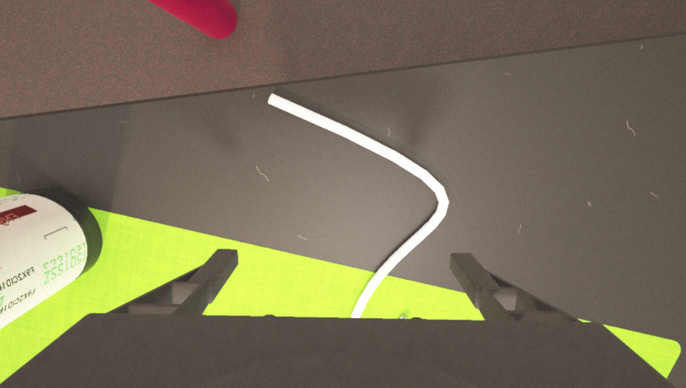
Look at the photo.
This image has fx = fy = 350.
camera proximity the surface at <321, 2> vs the surface at <156, 147>:
surface at <156, 147>
the surface at <519, 201> z-depth (cm):
23.3
depth at the surface at <38, 26> (cm):
79.7
sensor-to-surface at <39, 250> distance (cm):
18.3
